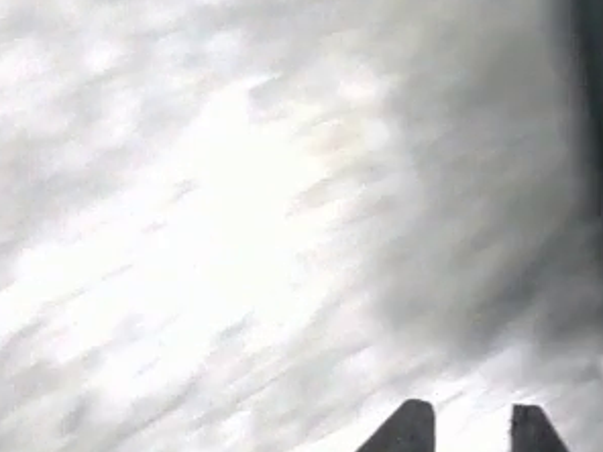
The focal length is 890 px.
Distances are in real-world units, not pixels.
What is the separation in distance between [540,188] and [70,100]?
8.5cm

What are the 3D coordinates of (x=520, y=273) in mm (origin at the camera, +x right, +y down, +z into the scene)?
(40, 9, 158)

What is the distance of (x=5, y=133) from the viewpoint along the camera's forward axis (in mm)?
177

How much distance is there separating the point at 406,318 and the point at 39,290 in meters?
0.071

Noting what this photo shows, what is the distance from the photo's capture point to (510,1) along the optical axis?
0.483 feet

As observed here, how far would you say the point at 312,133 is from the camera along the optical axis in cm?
16.2

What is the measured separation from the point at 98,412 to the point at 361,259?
2.53 inches

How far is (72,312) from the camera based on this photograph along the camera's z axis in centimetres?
18.4

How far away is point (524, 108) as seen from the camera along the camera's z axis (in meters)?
0.151

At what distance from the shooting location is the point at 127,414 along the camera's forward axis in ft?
0.614

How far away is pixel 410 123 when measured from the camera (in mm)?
157

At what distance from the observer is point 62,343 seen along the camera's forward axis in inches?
7.33

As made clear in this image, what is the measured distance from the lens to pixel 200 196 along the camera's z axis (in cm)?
17.1

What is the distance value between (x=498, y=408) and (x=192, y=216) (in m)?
0.068

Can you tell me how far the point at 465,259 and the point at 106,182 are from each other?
2.64 inches

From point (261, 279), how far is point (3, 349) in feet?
0.183

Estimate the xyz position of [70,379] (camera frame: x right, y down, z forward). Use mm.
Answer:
(-45, 31, 188)

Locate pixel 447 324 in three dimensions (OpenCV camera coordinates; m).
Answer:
(0.027, 0.019, 0.164)
